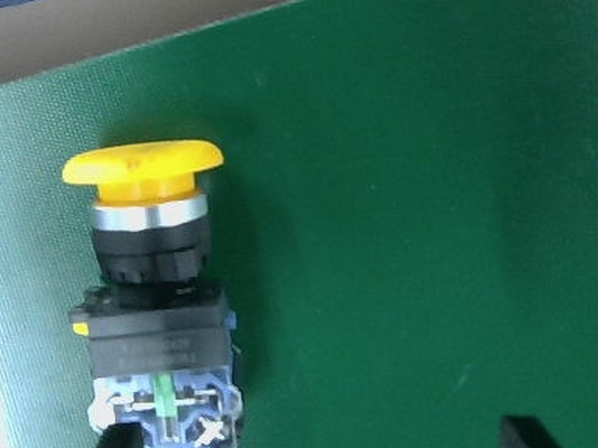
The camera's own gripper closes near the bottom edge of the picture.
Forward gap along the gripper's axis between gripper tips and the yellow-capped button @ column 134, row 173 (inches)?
The yellow-capped button @ column 134, row 173 is 0.9 in ahead.

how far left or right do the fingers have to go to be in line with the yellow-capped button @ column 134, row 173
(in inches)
From here, 1.7 in left.

